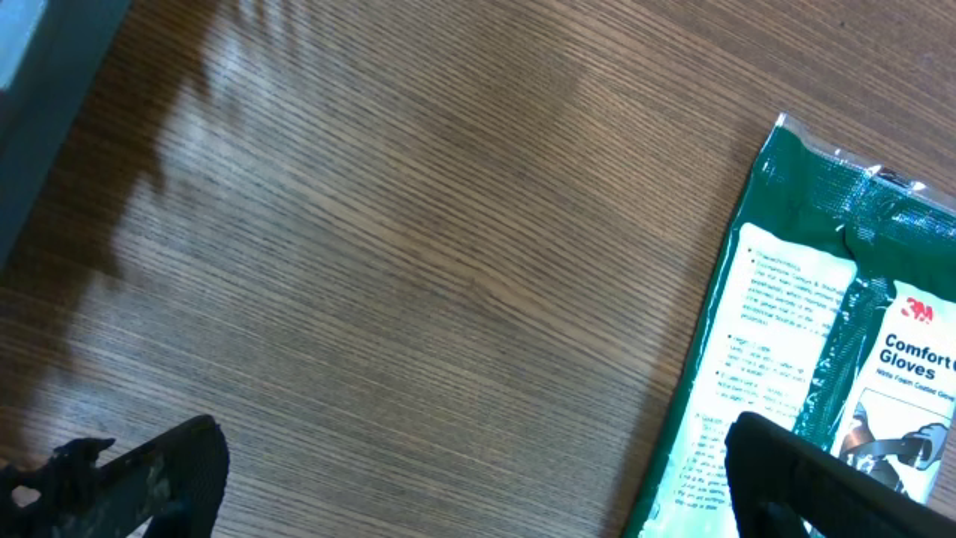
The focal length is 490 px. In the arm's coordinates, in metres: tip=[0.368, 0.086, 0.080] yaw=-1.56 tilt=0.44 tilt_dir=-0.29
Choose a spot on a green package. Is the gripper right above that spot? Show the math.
Green package: pixel (822, 351)
Spot straight below the gripper: (443, 347)
Error right in the image ≈ 0.159 m
Error up in the image ≈ -0.004 m
Image right, in the arm's axes = (cos(yaw), sin(yaw)) = (cos(-1.56), sin(-1.56)) = (0.011, -1.000)
Image up, in the arm's axes = (-sin(yaw), cos(yaw)) = (1.000, 0.011)
Move = error right * image right + error up * image up = 0.159 * (0.011, -1.000) + (-0.004) * (1.000, 0.011) = (-0.002, -0.159) m
Target = tip + move = (0.368, 0.086) + (-0.002, -0.159) = (0.366, -0.073) m
Length of the move = sqrt((-0.002)^2 + (-0.159)^2) = 0.159 m
Lined up (within 0.02 m)? 0.159 >= 0.02, so no
